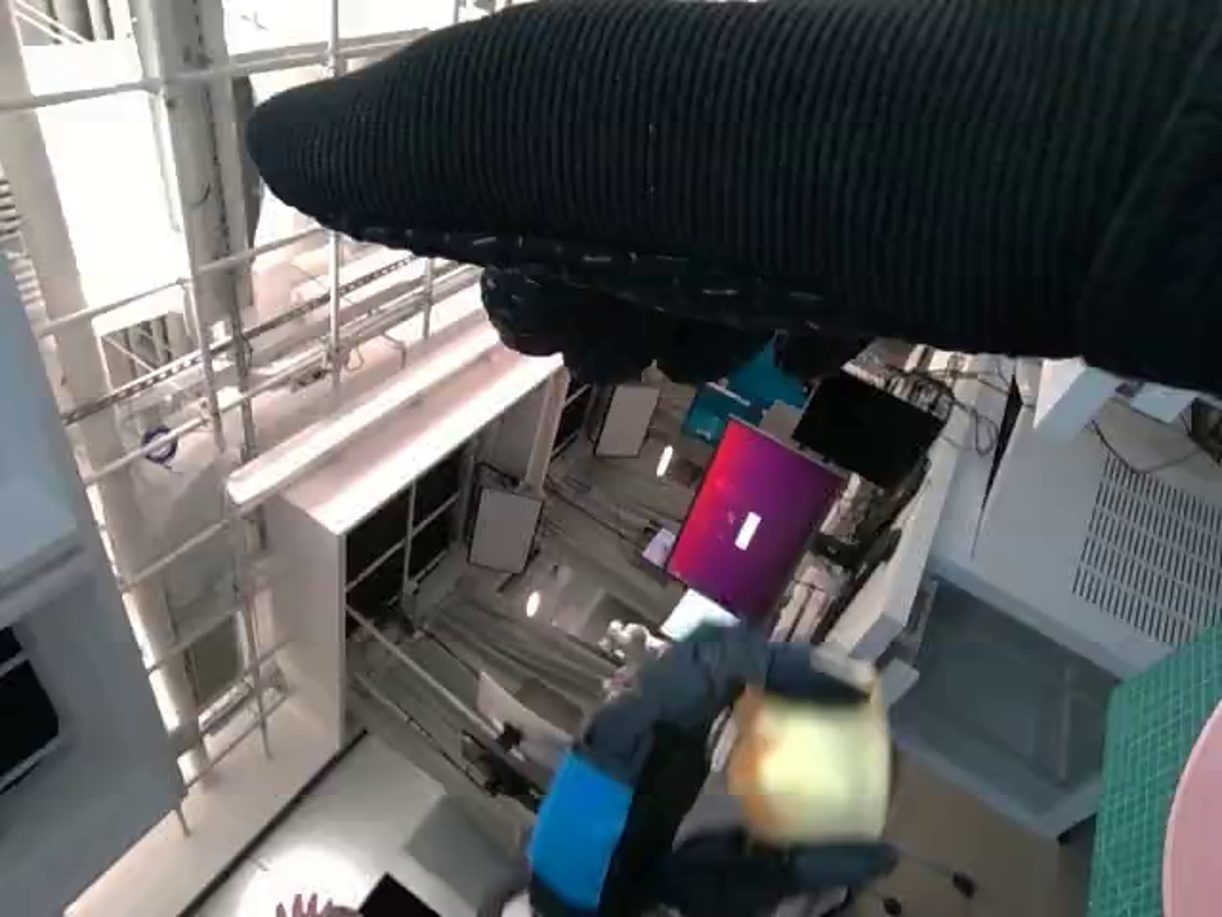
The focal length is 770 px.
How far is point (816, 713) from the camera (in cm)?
25.6
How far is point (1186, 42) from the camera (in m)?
0.063
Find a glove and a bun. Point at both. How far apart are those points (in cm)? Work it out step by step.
Glove: at (802, 182), depth ≈ 7.7 cm
Bun: at (812, 767), depth ≈ 25.5 cm
Difference in the image plane ≈ 14.0 cm
Depth difference = 25.5 - 7.7 = 17.8 cm
Distance = √(difference in the image plane² + depth difference²) = √(14.0² + 17.8²) = 22.6 cm
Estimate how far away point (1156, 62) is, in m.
0.063
